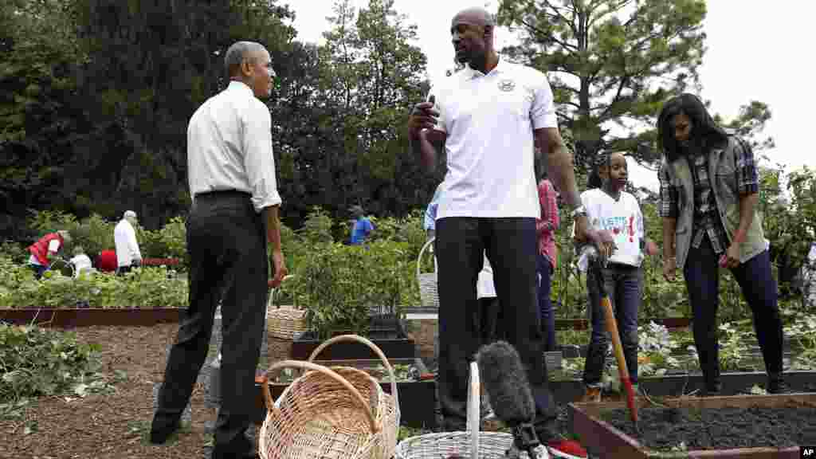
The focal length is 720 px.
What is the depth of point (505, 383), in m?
2.324
